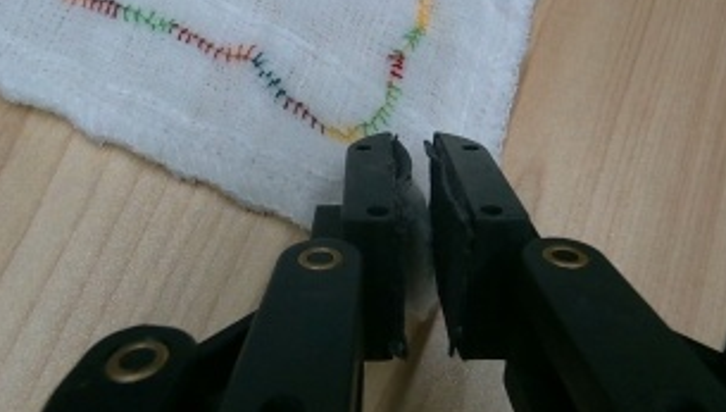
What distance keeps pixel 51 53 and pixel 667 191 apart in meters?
0.149

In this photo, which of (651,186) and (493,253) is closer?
(493,253)

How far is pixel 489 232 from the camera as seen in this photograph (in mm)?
76

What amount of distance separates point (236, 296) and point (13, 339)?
43mm

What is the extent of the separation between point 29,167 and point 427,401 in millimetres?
97

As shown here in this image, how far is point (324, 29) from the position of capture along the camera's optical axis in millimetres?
129

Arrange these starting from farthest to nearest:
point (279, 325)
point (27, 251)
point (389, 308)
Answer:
point (27, 251)
point (389, 308)
point (279, 325)

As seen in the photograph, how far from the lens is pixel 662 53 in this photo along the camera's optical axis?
13.2 centimetres

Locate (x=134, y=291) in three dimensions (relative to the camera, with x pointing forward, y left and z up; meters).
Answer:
(0.104, 0.046, -0.017)

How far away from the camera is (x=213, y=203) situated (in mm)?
112

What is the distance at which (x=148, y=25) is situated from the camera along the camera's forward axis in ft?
0.417

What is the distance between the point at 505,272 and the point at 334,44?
0.077m

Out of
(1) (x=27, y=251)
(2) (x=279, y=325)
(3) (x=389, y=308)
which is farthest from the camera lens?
(1) (x=27, y=251)

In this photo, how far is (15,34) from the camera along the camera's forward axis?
0.407 feet

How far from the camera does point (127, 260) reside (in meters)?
0.106

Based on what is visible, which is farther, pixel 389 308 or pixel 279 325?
pixel 389 308

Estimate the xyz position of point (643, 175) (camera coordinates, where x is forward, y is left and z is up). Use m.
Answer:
(0.120, -0.066, 0.007)

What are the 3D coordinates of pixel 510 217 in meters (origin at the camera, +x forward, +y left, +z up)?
(0.076, -0.022, -0.002)

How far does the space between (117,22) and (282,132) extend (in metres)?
0.051

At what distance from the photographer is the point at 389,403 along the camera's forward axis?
99mm

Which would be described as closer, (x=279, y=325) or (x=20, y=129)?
(x=279, y=325)

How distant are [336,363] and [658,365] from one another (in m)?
0.034

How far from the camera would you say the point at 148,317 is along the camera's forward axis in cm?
10.3
